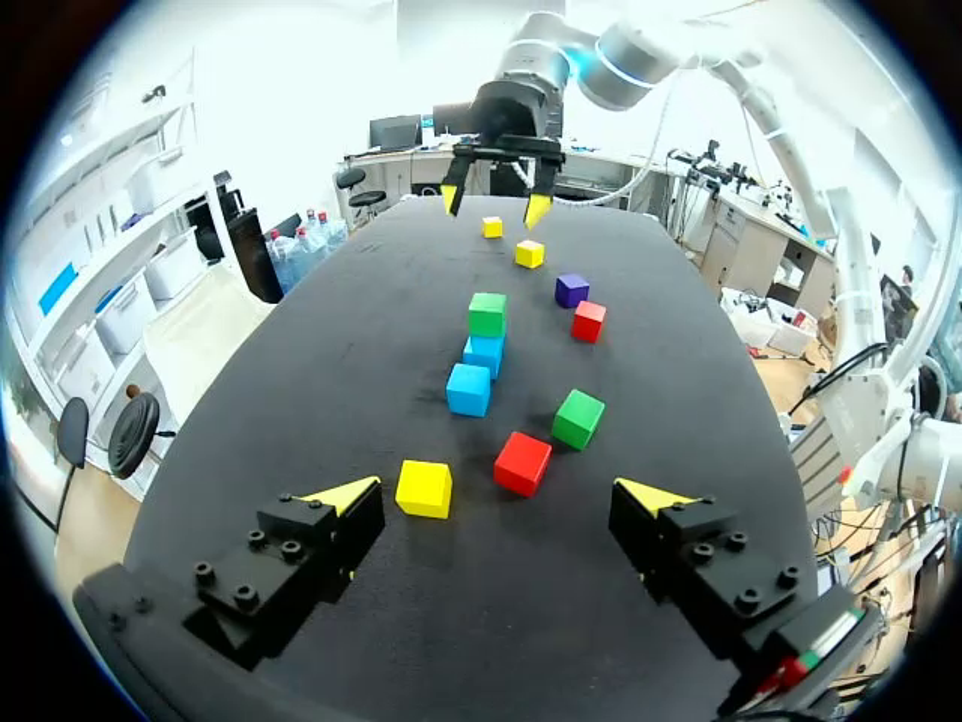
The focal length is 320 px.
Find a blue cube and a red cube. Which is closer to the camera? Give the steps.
Blue cube: at (469, 382), depth ≈ 25.4 cm
Red cube: at (522, 459), depth ≈ 20.6 cm
Compare the depths: 20.6 < 25.4
Closer: red cube
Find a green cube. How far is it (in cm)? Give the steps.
Pixel: (579, 414)
Edges: (565, 441), (588, 396)
Size in pixels = sqrt((588 - 565)^2 + (441 - 396)^2) = 51 px
Physical size ≈ 4.0 cm
Distance from the camera = focal length * physical size / size in pixels = 320 * 4.0 / 51 = 25.1 cm
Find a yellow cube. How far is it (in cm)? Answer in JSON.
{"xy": [423, 495], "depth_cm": 18.5}
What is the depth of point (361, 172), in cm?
214.5
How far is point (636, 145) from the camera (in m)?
2.20
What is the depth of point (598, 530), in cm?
19.3
